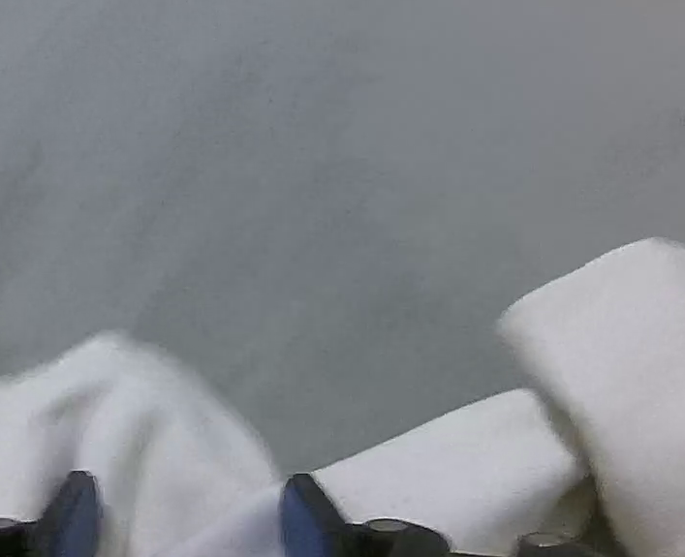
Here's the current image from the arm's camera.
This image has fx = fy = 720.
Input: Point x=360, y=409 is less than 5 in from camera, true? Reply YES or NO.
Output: NO
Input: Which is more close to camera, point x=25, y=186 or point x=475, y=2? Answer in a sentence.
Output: The nearer one is point x=25, y=186.
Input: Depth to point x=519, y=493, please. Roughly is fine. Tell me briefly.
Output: Maybe 6 in.
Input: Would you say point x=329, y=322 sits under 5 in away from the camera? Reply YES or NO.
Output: NO
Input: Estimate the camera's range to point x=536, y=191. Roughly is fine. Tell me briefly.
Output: Somewhere near 10 in.
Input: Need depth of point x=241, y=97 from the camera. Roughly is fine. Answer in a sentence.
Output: I'd estimate 12 in.
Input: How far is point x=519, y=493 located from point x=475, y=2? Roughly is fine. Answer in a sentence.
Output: The distance is about 10 in.
